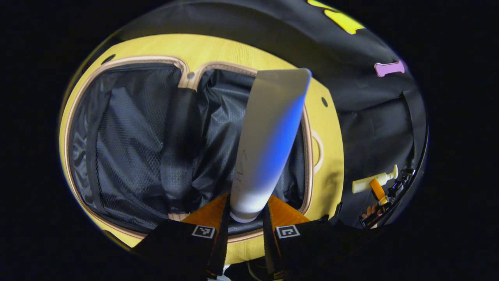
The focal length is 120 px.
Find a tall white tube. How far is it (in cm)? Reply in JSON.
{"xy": [269, 140], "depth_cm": 6.1}
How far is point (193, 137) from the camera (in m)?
0.150
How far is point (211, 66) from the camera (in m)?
0.160
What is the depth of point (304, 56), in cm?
32.6
